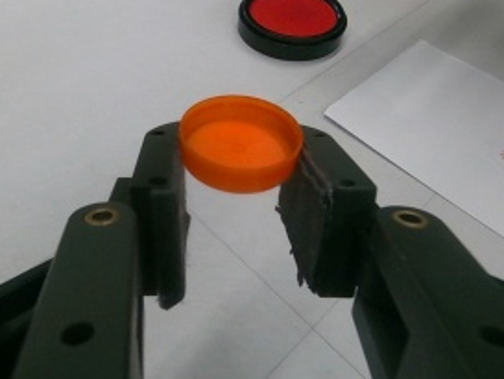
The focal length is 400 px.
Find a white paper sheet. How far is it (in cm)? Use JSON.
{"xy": [464, 150], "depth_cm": 20.7}
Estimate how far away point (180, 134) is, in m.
0.106
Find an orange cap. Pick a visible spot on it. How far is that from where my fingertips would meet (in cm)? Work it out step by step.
Where the fingertips would meet: pixel (224, 178), depth ≈ 10.8 cm
Orange cap: pixel (240, 141), depth ≈ 10.8 cm
Forward = object depth − fingertip depth = 10.8 − 10.8 = 0.0 cm
Right of the fingertips ≈ 0.4 cm
Down from the fingertips ≈ -1.0 cm
Total distance = √(forward² + right² + down²) = √(0.0² + 0.4² + (-1.0)²) = 1.1 cm
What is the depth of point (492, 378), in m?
0.048
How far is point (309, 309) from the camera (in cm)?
15.7
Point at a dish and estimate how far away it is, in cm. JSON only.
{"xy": [294, 19], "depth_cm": 25.1}
